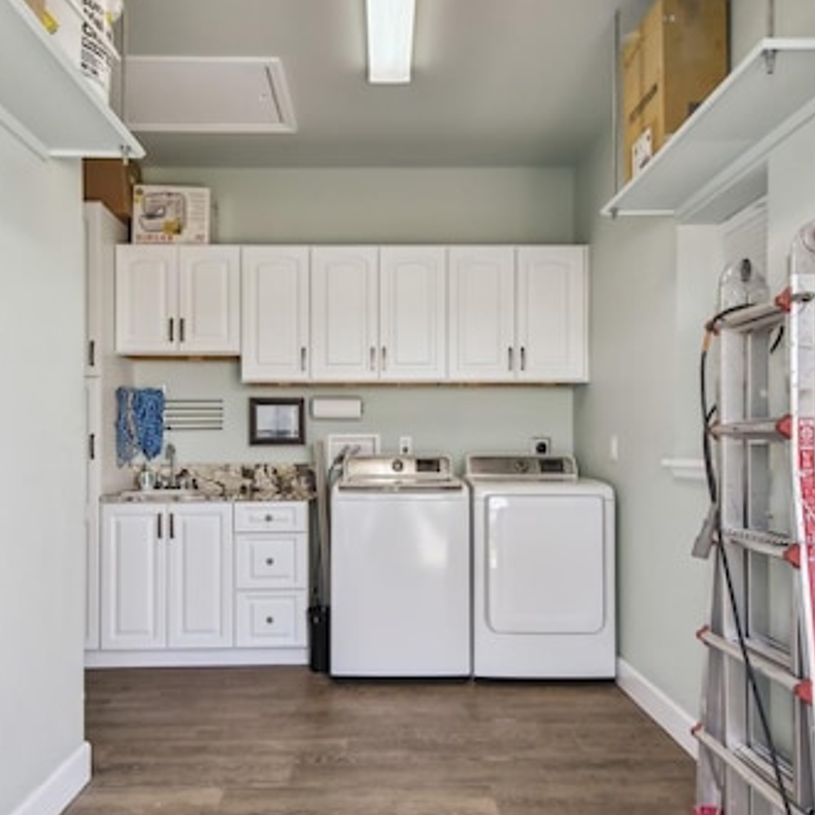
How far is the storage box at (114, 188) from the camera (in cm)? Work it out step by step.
Endpoints: (127, 160), (127, 225)
Real size ≈ 33.0 cm
Size in pixels = 225 - 160 = 65 px
Focal length ≈ 720 px
Distance from the camera = focal length × real size / size in pixels = 720 × 33.0 / 65 = 365.5 cm
